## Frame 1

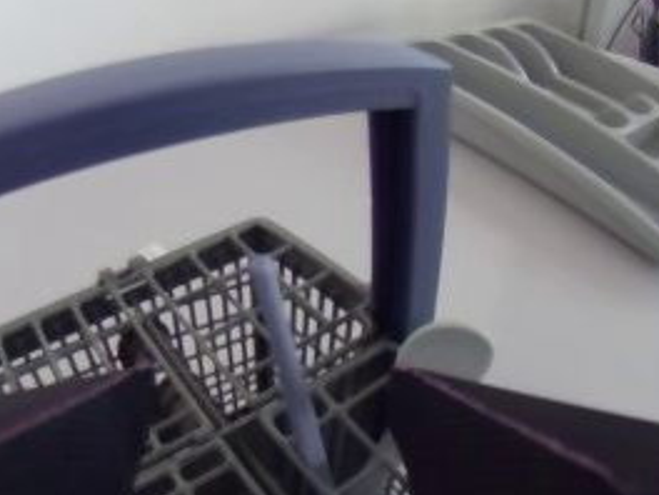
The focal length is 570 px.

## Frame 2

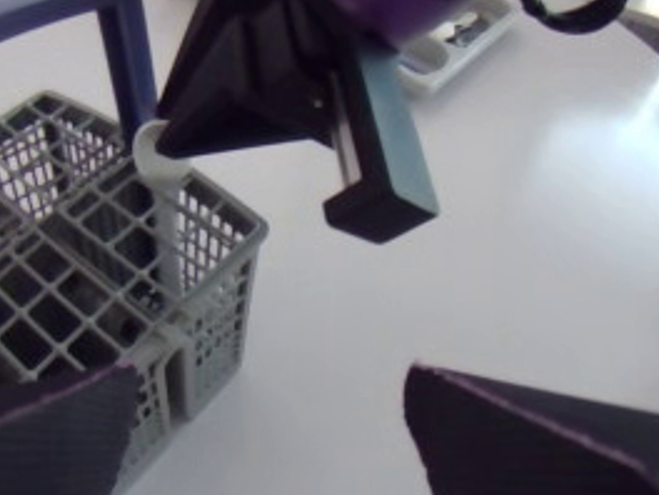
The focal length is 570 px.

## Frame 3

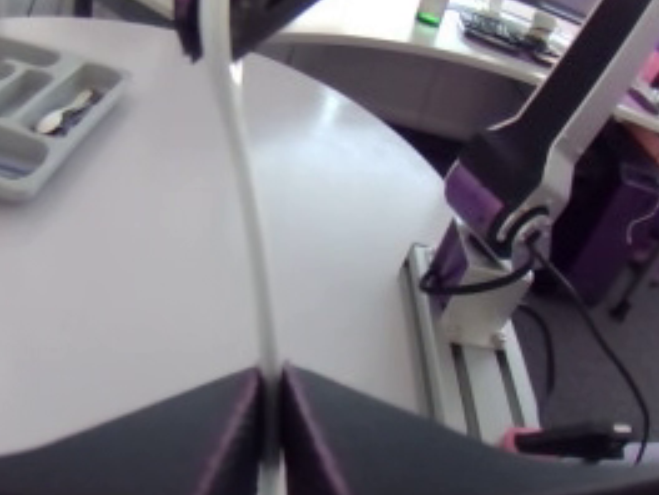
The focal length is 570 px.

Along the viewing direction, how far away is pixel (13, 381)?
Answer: 33.1 cm
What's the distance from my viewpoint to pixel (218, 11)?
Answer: 8.3 cm
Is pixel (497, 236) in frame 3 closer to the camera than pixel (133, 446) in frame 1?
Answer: No
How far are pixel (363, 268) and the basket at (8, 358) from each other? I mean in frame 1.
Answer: 25.2 cm
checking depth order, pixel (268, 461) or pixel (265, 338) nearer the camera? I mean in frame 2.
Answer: Pixel (268, 461)
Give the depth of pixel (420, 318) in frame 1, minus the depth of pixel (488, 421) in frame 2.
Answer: 8.0 cm
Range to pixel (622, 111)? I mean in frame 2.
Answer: 59.2 cm
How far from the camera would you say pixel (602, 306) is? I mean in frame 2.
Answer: 39.5 cm
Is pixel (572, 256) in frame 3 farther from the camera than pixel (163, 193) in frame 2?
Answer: Yes
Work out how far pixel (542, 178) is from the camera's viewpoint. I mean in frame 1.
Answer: 44.6 cm
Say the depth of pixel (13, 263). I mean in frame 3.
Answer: 40.8 cm
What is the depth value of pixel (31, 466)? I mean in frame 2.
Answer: 6.2 cm
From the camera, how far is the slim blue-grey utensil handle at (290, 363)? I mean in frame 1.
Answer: 10.6 cm
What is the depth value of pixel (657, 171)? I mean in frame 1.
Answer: 42.2 cm
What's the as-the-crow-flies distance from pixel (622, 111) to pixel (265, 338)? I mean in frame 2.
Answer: 51.2 cm
